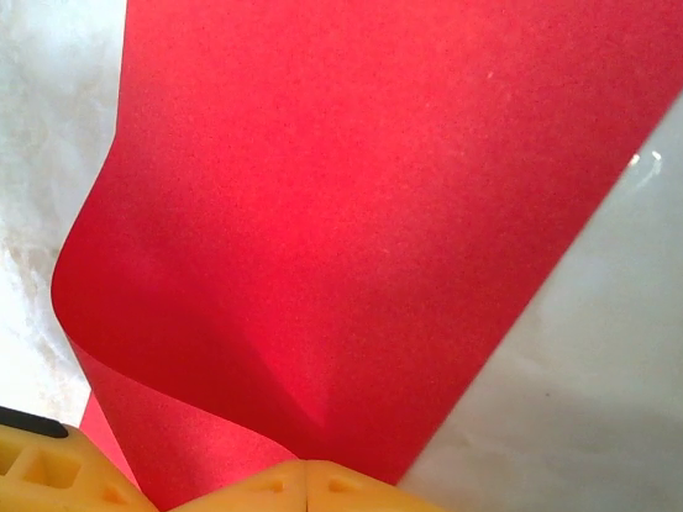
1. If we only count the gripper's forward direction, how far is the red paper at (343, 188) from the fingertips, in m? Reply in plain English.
Looking down the gripper's axis, the fingertips are behind the red paper at (343, 188) by 0.007 meters.
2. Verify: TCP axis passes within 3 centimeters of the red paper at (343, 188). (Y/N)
N
